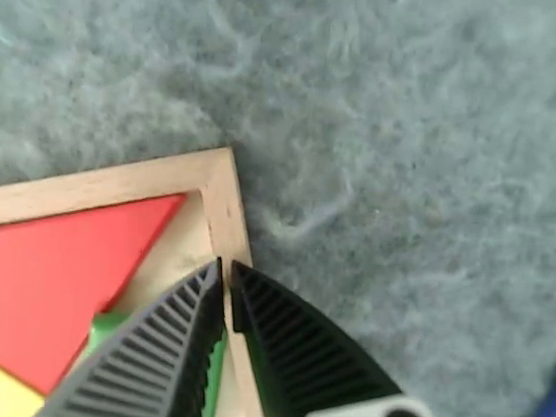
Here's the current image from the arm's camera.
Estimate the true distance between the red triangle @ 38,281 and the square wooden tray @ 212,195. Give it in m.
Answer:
about 0.052 m
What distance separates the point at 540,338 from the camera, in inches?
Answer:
about 5.2 in
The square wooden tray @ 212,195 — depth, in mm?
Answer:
about 118 mm
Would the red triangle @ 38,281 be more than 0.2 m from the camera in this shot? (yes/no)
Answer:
no
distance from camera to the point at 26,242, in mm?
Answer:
about 120 mm
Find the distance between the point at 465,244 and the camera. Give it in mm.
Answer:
about 129 mm
